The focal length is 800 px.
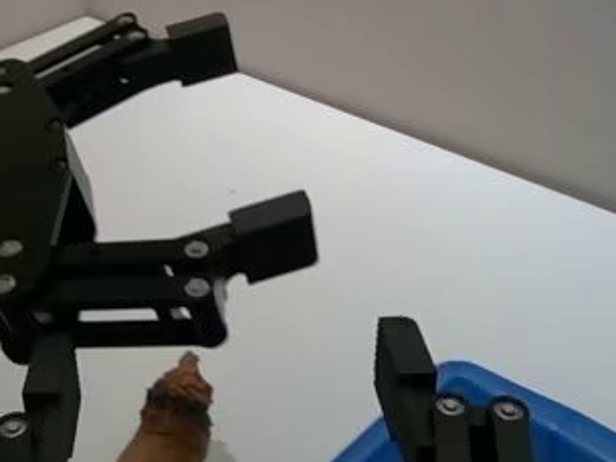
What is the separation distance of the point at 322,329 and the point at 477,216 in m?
0.138

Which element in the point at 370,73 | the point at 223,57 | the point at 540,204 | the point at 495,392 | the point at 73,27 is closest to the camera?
the point at 223,57

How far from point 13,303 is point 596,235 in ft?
1.402

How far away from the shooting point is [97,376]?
1.512ft

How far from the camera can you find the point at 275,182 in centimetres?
59.6

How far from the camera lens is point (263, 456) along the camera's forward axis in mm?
414

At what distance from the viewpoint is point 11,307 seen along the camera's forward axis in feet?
0.531

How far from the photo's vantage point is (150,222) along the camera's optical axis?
22.54 inches

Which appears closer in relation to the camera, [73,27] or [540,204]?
[540,204]

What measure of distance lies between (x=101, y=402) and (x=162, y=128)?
0.295 meters

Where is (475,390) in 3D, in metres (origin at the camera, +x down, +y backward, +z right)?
(0.063, -0.337, 0.066)

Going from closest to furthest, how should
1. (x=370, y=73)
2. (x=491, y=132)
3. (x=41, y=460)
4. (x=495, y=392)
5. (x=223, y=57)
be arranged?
1. (x=41, y=460)
2. (x=223, y=57)
3. (x=495, y=392)
4. (x=491, y=132)
5. (x=370, y=73)

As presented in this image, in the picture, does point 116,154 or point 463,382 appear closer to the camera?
point 463,382

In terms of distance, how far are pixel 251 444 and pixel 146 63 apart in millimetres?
251

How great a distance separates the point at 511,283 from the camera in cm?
49.1

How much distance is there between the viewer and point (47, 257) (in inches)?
6.53

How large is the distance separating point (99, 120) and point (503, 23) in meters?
0.351

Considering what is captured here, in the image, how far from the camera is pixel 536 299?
48.0cm

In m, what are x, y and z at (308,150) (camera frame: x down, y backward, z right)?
(-0.063, -0.622, -0.001)

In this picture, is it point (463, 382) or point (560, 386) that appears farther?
point (560, 386)

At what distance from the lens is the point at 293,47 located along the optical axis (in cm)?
69.4

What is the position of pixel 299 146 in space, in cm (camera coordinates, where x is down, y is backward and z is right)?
(-6.7, -62.8, -0.7)

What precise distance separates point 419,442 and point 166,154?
513 millimetres
